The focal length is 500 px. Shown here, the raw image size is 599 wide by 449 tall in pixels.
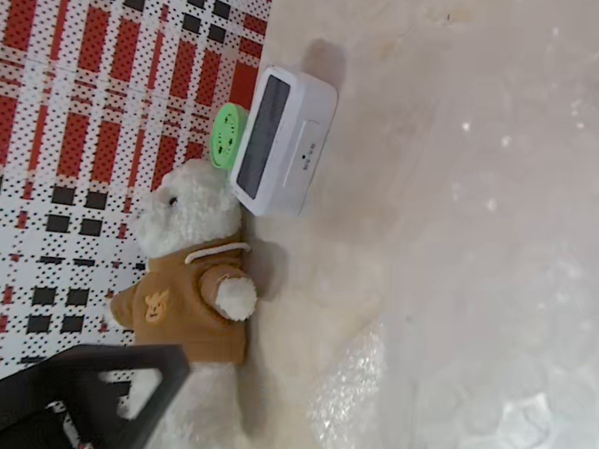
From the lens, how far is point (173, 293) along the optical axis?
55.1 cm

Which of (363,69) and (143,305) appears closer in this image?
(363,69)

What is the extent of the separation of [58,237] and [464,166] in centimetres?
49.5

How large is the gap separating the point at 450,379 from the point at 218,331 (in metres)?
0.276

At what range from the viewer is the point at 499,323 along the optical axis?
0.980 ft

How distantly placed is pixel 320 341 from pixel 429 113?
0.211m

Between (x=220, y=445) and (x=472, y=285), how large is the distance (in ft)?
0.951

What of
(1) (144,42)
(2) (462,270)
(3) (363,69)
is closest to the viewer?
(2) (462,270)

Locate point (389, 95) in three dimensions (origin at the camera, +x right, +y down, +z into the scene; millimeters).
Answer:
(80, -105, 425)

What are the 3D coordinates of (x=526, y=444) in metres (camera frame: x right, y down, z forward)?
(0.131, 0.118, 0.274)

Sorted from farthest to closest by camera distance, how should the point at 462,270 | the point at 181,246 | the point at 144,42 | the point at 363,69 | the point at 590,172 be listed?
the point at 144,42, the point at 181,246, the point at 363,69, the point at 462,270, the point at 590,172

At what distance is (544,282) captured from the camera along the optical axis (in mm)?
276

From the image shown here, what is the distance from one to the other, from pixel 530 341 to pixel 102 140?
54.1 centimetres

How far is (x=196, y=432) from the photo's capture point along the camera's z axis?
0.488 m

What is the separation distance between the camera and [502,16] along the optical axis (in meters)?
0.331

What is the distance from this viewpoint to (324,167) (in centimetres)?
49.2

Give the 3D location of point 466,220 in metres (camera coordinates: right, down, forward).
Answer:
(0.116, -0.003, 0.333)

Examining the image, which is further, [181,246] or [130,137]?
[130,137]

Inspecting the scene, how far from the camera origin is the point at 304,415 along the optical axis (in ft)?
1.515

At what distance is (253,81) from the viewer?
72.5cm

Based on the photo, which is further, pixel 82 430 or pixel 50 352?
pixel 50 352

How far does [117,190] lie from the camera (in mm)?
665

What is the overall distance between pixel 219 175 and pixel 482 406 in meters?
0.382
